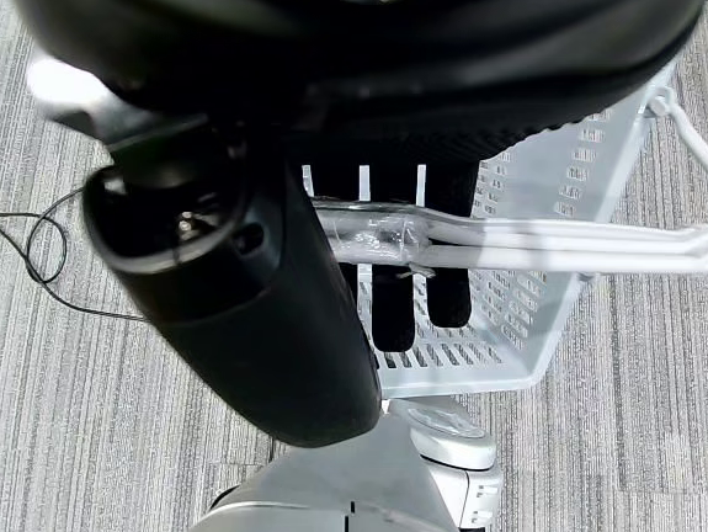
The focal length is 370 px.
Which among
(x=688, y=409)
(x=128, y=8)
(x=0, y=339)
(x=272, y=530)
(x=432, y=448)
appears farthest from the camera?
(x=0, y=339)

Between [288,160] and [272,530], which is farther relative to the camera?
[272,530]

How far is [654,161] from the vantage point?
0.667 m

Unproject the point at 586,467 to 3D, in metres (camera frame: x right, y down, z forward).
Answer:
(0.377, 0.327, 0.572)

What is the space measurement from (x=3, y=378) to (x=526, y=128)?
978mm

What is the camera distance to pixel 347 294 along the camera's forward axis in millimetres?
76

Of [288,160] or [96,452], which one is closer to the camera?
[288,160]

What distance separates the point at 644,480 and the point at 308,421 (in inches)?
29.36

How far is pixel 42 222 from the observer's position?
2.525 ft

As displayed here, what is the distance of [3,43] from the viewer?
0.890 metres

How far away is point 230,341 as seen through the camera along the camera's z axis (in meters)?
0.059

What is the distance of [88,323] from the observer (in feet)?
2.336

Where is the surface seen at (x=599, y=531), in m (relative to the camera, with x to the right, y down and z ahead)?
(0.388, 0.421, 0.551)

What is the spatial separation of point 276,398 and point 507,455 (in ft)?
2.129

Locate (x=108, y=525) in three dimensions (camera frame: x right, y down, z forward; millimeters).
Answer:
(-421, 446, 627)

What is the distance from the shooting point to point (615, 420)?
0.582 meters

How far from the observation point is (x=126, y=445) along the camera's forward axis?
2.144 feet

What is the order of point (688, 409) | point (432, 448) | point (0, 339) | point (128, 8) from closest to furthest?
point (128, 8)
point (432, 448)
point (688, 409)
point (0, 339)

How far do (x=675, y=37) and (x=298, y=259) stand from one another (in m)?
0.074

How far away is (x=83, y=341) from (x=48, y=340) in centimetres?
7.2

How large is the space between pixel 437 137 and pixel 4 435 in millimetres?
966

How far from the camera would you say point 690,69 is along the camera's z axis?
687 mm

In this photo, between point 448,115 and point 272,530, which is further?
point 272,530
